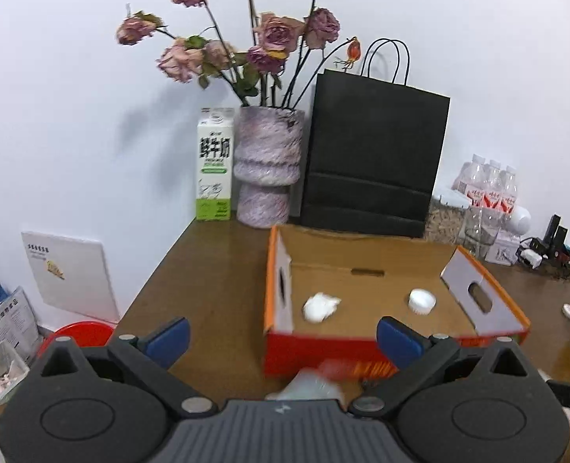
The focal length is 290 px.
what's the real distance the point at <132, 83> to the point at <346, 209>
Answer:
60.0 centimeters
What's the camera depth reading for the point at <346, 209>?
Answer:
58.0 centimeters
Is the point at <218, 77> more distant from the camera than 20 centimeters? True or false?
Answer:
true
